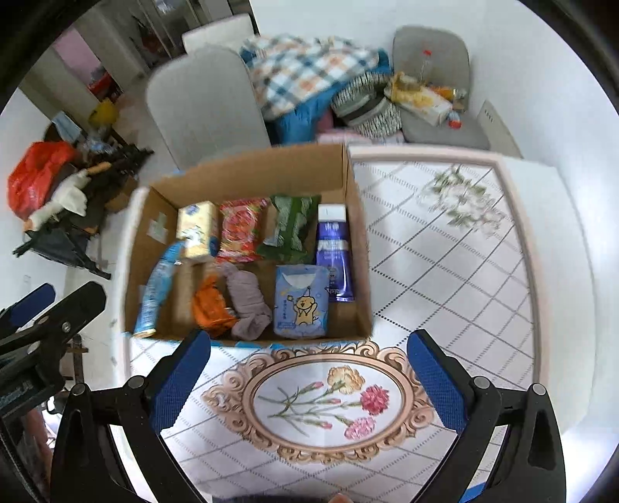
Question: How far is point (337, 71) from me, looking through this camera?
A) 639 mm
B) 412 mm
C) 1534 mm
D) 990 mm
Answer: A

Question: How far is point (497, 149) from me, looking through this camera?
A) 1391 mm
B) 2959 mm
C) 654 mm
Answer: C

Question: How far is point (470, 303) from me, looking through this camera?
A) 306 mm
B) 182 mm
C) 108 mm
D) 516 mm
Answer: A

